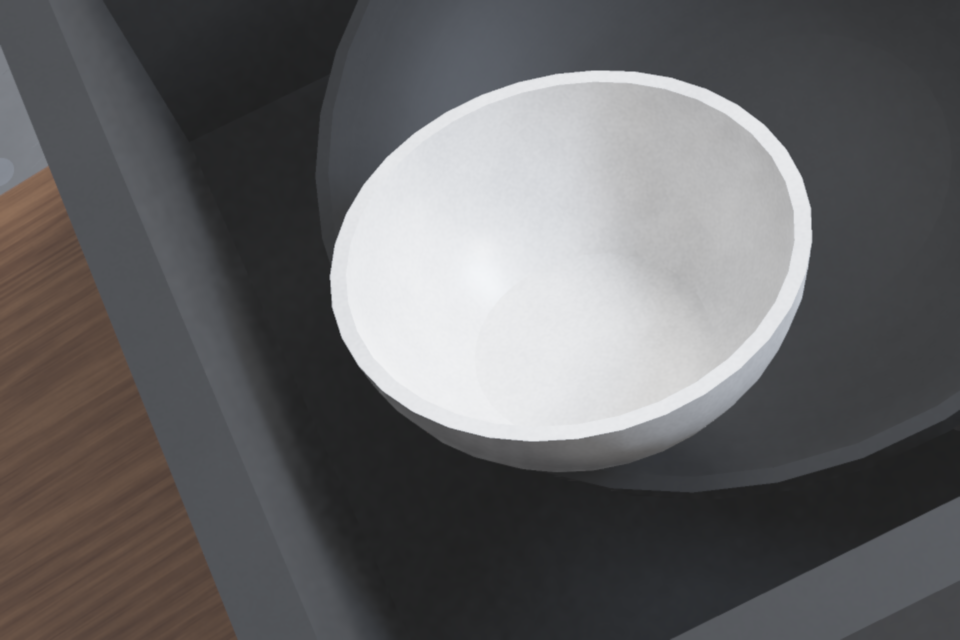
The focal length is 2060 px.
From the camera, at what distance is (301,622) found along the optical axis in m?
0.31

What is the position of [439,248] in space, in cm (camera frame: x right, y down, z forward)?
(-0.8, -1.4, 41.3)

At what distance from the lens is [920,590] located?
29.7cm

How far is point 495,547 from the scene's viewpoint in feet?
1.61

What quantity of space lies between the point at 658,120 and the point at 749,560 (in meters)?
0.12

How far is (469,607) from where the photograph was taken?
1.595 feet

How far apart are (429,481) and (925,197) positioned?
142mm

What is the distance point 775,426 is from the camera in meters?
0.41

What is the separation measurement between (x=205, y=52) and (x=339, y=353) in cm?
8.5

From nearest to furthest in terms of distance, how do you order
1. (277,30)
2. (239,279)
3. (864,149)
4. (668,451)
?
(668,451) → (864,149) → (239,279) → (277,30)

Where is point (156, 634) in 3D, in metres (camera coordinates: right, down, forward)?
(-0.079, 0.076, 0.501)

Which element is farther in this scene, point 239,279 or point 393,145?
point 239,279

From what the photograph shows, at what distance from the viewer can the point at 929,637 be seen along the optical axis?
31.5 centimetres

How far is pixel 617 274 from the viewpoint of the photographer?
1.359 feet

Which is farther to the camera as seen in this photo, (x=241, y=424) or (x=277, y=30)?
(x=277, y=30)

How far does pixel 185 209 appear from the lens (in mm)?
446

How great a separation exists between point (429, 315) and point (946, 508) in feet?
0.44

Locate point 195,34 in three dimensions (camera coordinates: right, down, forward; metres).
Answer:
(-0.072, -0.072, 0.523)

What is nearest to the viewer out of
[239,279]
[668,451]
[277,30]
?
[668,451]

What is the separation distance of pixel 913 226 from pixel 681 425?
0.323 ft

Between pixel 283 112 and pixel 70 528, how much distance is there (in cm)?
12.5

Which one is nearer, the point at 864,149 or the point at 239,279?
the point at 864,149

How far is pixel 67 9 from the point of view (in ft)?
1.32
